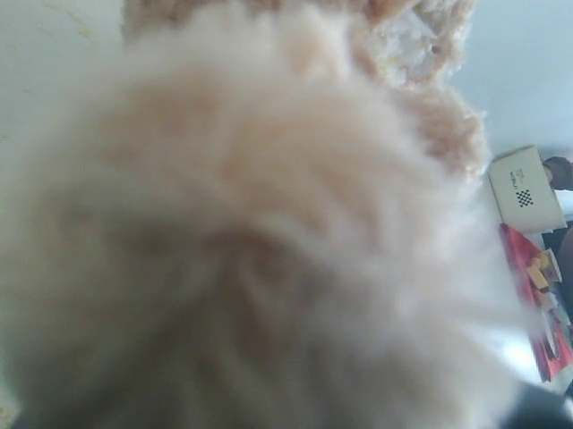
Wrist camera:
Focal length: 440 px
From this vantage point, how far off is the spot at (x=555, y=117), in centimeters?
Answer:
around 112.5 centimeters
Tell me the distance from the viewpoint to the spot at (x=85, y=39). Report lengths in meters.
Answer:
around 0.291 meters
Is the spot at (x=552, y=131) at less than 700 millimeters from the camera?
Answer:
no
